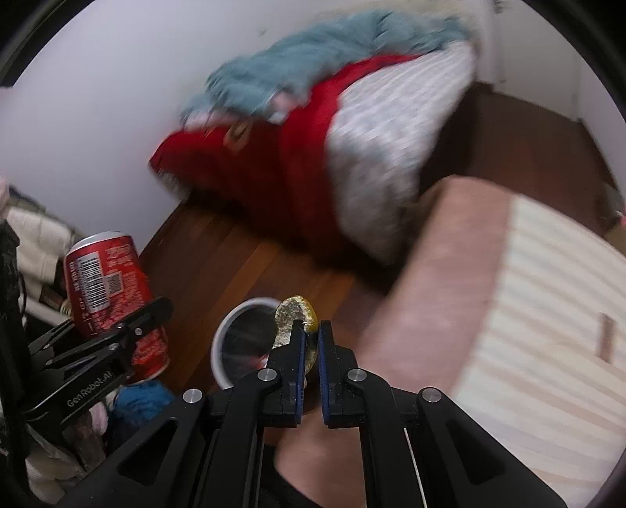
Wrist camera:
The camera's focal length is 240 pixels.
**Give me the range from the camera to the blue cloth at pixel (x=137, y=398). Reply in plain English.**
Roughly 58 cm from the viewpoint.

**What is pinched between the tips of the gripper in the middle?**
It is holding a small crumpled item that looks silvery and yellow, like a wrapper.

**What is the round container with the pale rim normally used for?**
Holding trash

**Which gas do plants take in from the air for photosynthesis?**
Carbon dioxide

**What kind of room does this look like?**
It looks like a bedroom with a wooden floor.

